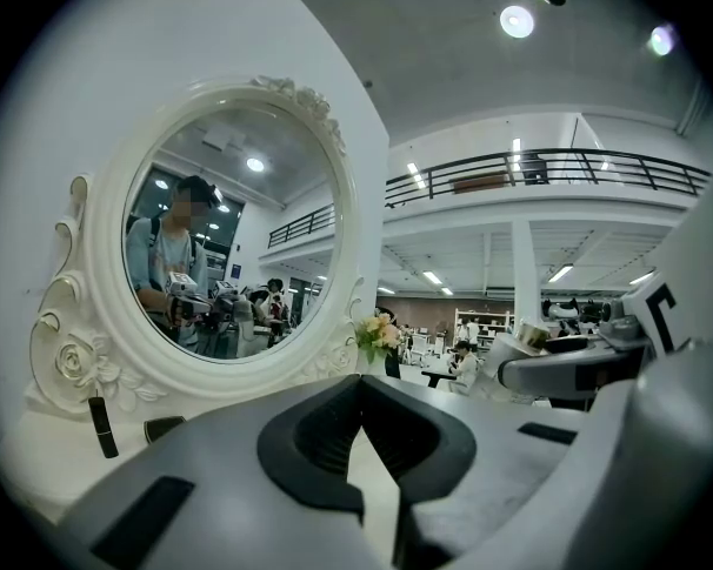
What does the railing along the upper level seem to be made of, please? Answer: The railing seems to be made of dark metal.
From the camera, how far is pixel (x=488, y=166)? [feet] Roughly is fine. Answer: 7 feet
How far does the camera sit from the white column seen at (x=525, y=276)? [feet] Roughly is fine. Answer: 5 feet
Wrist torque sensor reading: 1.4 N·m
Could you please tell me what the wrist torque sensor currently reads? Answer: The wrist torque sensor reads 1.4 N·m.
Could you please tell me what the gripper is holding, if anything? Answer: The gripper does not appear to be holding anything.
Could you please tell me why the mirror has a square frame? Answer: The mirror's frame is actually rounded.
